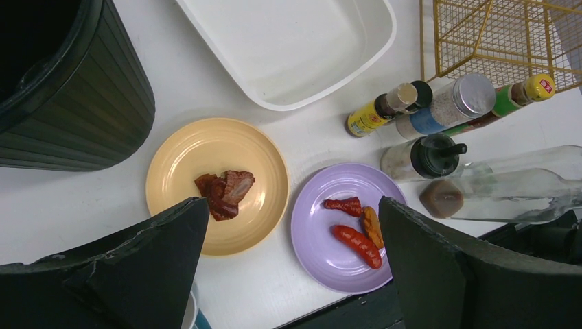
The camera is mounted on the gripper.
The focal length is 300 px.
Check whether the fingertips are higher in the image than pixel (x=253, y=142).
No.
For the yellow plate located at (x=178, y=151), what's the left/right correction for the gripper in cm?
Maybe 16.8 cm to the left.
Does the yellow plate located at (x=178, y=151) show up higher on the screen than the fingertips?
Yes.
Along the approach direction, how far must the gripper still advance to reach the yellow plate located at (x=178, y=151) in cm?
The yellow plate located at (x=178, y=151): 21.1 cm.
